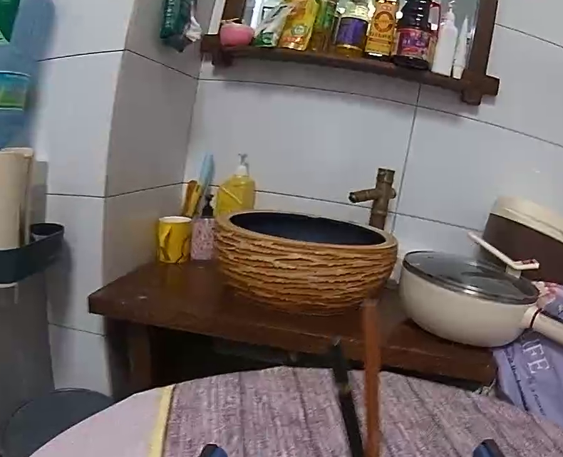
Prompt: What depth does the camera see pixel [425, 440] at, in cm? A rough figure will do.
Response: 45

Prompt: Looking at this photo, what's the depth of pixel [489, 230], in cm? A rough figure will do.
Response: 97

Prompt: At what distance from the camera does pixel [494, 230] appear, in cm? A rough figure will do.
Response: 94

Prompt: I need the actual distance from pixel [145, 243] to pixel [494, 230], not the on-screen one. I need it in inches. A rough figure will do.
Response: 33

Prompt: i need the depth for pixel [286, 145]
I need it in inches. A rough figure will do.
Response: 46

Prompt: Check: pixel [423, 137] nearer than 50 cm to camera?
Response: No

